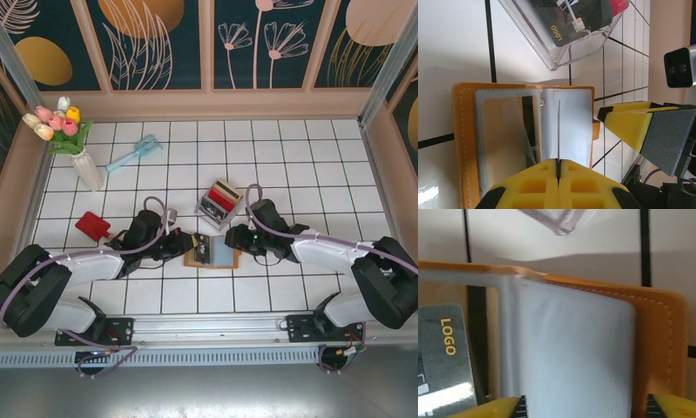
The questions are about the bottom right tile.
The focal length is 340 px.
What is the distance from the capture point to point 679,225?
104mm

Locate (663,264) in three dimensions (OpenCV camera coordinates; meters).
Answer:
(0.035, -0.016, 0.111)

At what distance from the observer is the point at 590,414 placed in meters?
0.122

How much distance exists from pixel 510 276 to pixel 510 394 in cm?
5.0

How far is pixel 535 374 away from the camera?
0.137m

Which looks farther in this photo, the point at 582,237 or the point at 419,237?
the point at 419,237

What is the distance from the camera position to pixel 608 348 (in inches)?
4.42

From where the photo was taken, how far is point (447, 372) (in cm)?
14.2

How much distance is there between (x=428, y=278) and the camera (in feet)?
0.566

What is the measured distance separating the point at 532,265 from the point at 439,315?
0.142 ft

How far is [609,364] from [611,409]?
0.016 meters

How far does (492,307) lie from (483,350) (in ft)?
0.071

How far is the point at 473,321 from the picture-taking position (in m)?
0.162

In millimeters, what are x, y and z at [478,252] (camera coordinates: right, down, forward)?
(-39, -31, 172)

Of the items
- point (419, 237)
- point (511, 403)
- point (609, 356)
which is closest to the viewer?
point (511, 403)

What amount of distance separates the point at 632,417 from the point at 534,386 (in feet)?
0.132

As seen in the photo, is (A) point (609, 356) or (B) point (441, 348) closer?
(A) point (609, 356)

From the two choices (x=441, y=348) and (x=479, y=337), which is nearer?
(x=441, y=348)

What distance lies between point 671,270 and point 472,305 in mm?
94

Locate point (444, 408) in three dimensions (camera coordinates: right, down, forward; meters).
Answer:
(-0.046, 0.039, 0.147)

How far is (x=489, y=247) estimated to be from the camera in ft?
0.546

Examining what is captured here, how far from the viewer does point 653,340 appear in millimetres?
109

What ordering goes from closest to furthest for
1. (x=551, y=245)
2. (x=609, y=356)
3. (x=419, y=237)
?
(x=609, y=356), (x=551, y=245), (x=419, y=237)
